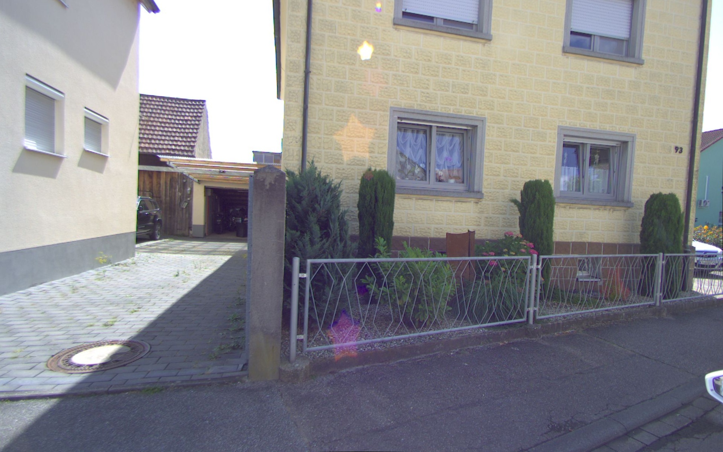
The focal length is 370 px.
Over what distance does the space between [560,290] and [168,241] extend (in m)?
13.3

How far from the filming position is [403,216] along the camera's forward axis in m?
6.81

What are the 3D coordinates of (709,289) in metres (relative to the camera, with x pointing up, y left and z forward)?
(-1.23, -7.26, 7.80)

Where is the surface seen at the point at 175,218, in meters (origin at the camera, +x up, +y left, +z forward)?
(0.51, 9.71, 19.11)

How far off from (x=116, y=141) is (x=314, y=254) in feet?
25.8

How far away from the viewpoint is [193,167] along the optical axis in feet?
47.7

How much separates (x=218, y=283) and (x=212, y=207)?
17.6m

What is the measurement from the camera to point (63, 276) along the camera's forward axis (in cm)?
664

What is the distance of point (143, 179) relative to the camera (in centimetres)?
1863

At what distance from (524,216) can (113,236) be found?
9353 mm

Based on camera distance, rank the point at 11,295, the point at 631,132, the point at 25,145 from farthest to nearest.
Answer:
the point at 631,132, the point at 25,145, the point at 11,295

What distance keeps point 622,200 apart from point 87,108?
37.1 feet

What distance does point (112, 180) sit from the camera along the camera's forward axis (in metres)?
8.85

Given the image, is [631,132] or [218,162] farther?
[218,162]

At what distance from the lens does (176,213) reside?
19123 millimetres

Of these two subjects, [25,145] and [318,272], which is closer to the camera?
[318,272]

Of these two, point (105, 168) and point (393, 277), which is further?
point (105, 168)

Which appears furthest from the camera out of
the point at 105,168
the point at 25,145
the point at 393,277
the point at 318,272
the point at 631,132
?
the point at 105,168

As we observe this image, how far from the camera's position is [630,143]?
25.8 feet

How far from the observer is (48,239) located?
654 cm

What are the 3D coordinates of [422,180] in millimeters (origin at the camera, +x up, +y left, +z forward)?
(874, -1114, 7056)

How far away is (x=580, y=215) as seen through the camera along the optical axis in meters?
7.69

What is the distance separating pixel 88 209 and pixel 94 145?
1.44 metres
